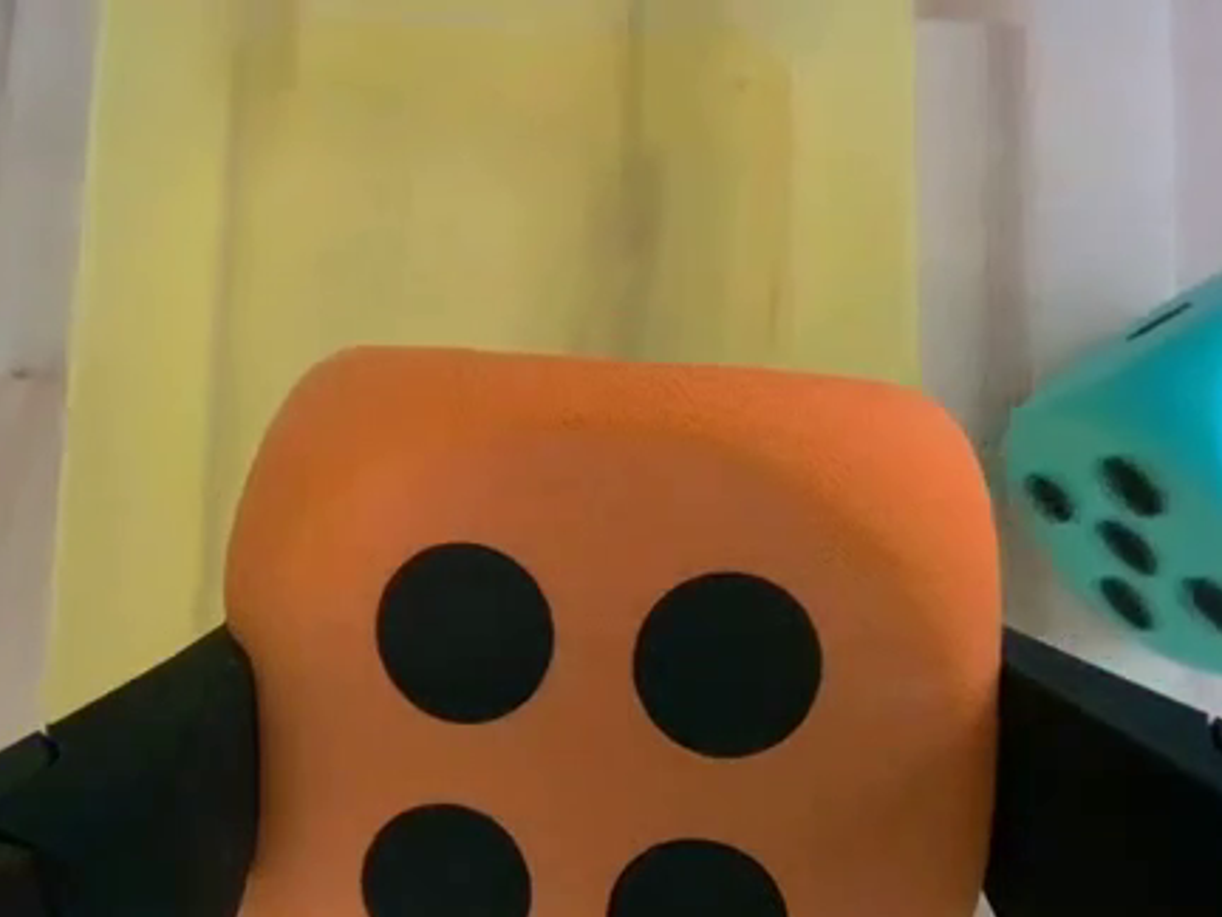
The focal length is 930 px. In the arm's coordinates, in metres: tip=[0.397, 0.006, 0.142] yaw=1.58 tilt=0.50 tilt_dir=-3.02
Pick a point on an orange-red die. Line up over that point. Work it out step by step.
Orange-red die: at (606, 765)
Going straight down, the gripper lands at: (614, 666)
Offset right in the picture ≈ -0.001 m
Offset up in the picture ≈ -0.008 m
Picture right, in the arm's axes = (cos(yaw), sin(yaw)) = (cos(1.58), sin(1.58)) = (-0.009, 1.000)
Picture up, in the arm's axes = (-sin(yaw), cos(yaw)) = (-1.000, -0.009)
Move = offset right * picture right + offset up * picture up = -0.001 * (-0.009, 1.000) + (-0.008) * (-1.000, -0.009) = (0.008, -0.001) m
Goal = tip + move = (0.397, 0.006) + (0.008, -0.001) = (0.405, 0.005) m
Distance to move = sqrt(0.008^2 + (-0.001)^2) = 0.008 m
Lined up before the move (within 0.02 m)? 0.008 < 0.02, so yes
